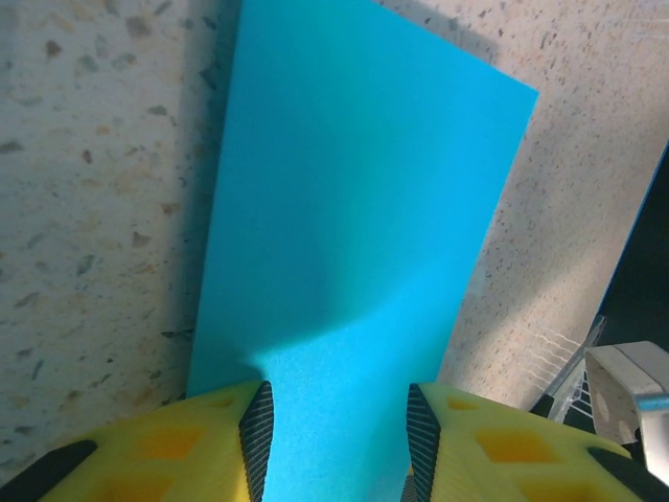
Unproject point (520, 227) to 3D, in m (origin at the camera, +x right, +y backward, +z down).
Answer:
(0.092, -0.201, -0.011)

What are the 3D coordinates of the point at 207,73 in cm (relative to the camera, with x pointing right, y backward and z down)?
(-2.1, -6.7, -2.9)

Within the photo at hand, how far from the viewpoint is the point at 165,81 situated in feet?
0.21

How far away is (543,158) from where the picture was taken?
0.19 metres

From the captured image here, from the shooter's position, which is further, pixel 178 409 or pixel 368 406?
pixel 368 406

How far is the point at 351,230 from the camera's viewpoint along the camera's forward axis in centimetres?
9.4

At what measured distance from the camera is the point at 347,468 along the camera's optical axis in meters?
0.13

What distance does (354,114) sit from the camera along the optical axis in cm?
8.4

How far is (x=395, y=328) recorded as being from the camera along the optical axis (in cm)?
12.0

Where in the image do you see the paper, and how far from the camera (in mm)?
(355, 209), 93 mm

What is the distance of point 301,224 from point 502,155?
0.257ft

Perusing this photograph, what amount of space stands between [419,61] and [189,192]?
0.06 meters

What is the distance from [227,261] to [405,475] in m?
0.14

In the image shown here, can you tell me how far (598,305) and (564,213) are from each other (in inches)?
13.00

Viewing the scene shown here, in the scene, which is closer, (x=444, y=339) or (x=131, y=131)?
(x=131, y=131)

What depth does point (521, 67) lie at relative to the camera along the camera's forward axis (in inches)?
5.65

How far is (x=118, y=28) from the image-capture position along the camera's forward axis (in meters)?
0.06

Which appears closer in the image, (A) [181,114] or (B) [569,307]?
(A) [181,114]
